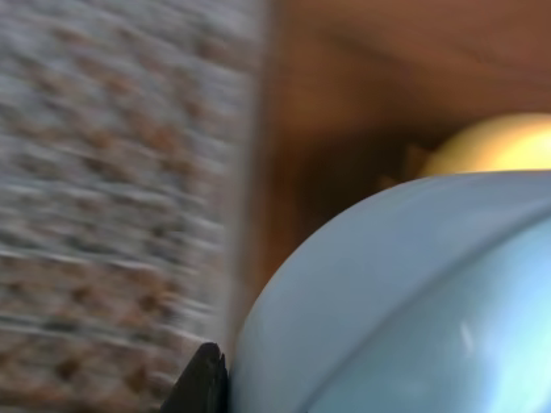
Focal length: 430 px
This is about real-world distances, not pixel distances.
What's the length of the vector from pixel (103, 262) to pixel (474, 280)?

26.9 centimeters

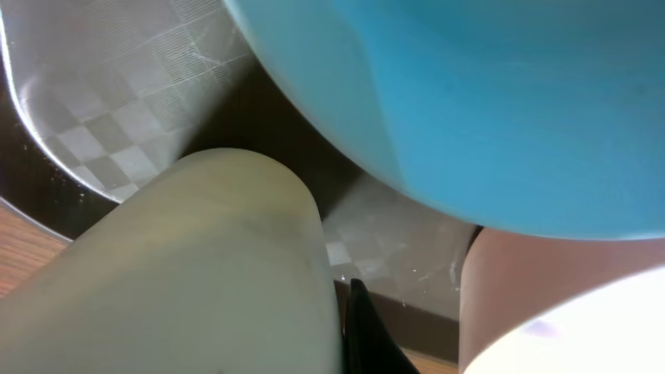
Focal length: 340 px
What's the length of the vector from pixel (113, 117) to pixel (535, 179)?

11.7 centimeters

